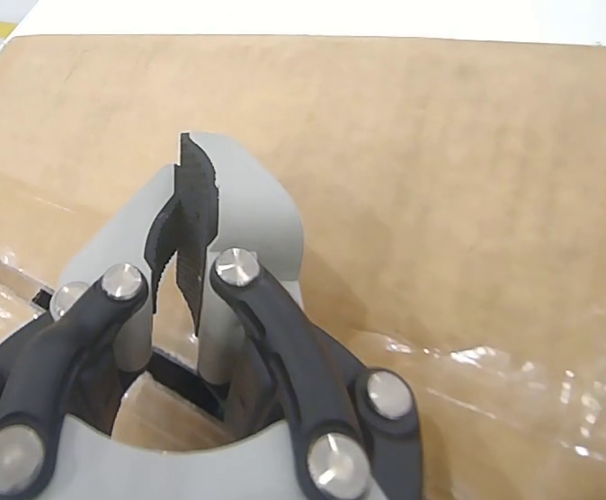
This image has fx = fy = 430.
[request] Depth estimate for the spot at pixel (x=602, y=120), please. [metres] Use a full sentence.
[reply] The spot at pixel (x=602, y=120) lies at roughly 0.109 m from the camera.
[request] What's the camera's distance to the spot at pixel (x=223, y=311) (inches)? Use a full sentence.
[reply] Seen from the camera, the spot at pixel (x=223, y=311) lies at a depth of 3.4 in.
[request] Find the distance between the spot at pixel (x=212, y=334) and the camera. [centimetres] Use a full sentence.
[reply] The camera sees the spot at pixel (x=212, y=334) at a depth of 9.0 cm.
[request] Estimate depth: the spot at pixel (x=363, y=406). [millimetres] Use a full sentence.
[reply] The depth of the spot at pixel (x=363, y=406) is 77 mm.
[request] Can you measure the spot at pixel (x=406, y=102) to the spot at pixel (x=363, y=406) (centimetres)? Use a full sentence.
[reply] Between the spot at pixel (x=406, y=102) and the spot at pixel (x=363, y=406), the distance is 8.2 cm.
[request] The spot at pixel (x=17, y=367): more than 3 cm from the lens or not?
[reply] Yes.
